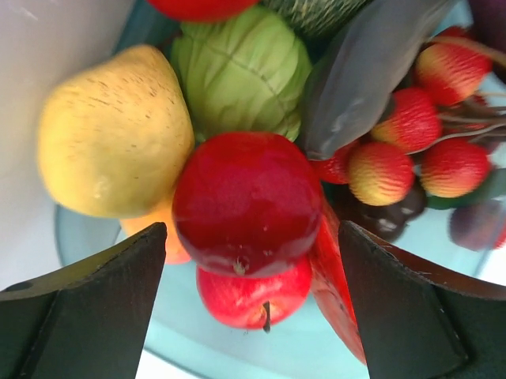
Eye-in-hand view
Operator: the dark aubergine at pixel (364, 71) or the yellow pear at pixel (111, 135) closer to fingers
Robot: The yellow pear.
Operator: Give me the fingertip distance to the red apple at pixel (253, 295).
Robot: Approx. 5.9 centimeters.
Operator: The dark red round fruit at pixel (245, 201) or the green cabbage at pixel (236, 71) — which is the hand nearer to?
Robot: The dark red round fruit.
